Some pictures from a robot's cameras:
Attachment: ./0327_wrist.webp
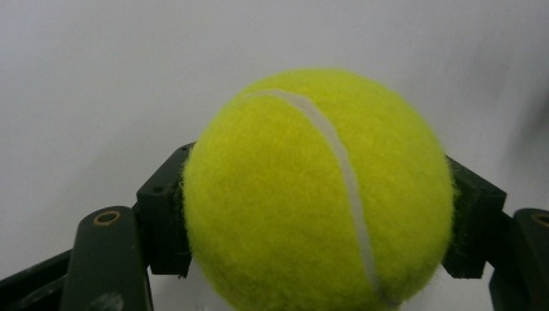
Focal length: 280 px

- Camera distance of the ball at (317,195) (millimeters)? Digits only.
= 41
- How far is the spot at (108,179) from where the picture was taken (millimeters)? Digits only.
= 129
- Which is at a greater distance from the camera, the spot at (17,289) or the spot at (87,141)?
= spot at (87,141)
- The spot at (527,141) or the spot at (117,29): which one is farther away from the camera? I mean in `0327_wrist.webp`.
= spot at (527,141)
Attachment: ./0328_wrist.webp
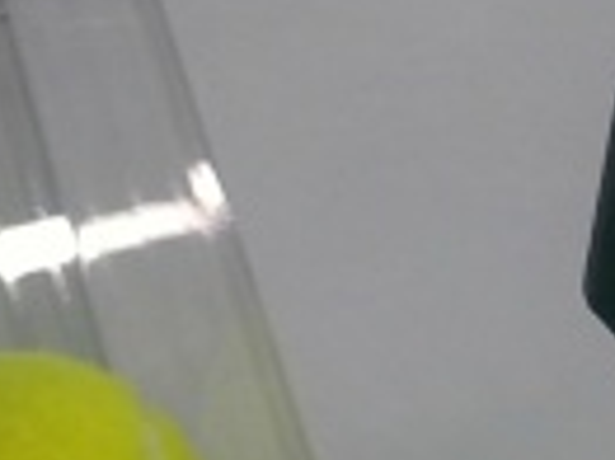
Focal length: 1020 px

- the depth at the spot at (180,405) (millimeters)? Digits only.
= 227
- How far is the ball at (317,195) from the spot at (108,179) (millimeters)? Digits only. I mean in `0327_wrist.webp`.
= 122
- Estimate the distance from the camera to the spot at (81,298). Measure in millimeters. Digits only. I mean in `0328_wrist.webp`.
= 226
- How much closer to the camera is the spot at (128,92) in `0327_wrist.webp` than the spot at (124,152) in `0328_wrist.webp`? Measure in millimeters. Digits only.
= 95
